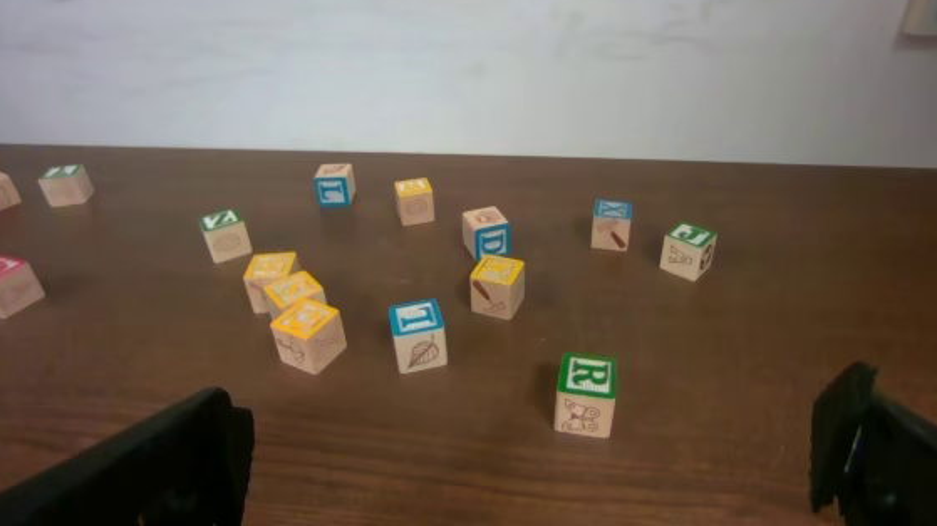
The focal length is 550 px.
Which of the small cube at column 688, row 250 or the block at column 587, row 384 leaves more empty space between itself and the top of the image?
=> The block
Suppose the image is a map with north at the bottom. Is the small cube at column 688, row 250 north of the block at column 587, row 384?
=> No
